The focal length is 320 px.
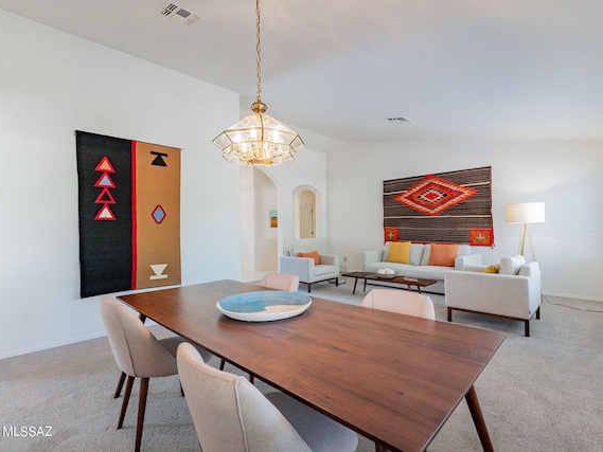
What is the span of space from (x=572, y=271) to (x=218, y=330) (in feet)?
17.9

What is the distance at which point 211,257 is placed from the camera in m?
4.27

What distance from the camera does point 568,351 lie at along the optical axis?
2.79m

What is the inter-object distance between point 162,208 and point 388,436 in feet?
11.9

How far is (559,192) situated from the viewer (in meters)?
4.80

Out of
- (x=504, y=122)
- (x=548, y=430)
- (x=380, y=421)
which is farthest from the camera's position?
(x=504, y=122)

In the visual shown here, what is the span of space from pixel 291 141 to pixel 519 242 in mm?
4652

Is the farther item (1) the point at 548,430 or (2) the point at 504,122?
(2) the point at 504,122

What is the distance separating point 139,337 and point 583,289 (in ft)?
19.0

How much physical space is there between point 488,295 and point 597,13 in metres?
2.50

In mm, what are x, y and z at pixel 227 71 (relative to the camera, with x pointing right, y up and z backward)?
(-879, 1829, -3742)

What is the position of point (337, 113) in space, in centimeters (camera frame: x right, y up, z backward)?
(53, 167, -473)

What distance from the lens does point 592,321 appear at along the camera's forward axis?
362cm

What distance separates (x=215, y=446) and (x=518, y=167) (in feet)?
19.2

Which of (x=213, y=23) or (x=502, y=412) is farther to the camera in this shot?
(x=213, y=23)

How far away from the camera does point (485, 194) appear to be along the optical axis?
542 cm

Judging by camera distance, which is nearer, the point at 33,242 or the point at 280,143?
the point at 280,143

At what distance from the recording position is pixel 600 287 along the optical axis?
4.52m

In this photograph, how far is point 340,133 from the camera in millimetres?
6061

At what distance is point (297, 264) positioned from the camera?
5.62m

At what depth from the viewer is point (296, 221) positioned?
7.55m

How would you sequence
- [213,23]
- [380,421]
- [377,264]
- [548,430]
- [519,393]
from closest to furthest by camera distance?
[380,421]
[548,430]
[519,393]
[213,23]
[377,264]

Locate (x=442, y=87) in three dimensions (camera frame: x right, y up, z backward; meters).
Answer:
(1.47, 1.45, -3.33)
